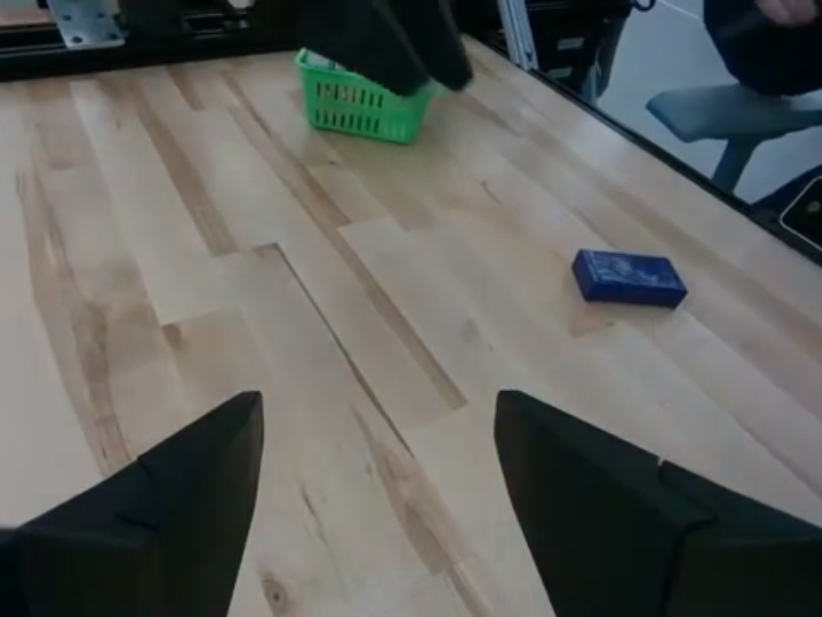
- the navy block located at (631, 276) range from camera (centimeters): 34.7
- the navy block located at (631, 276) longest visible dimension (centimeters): 6.6
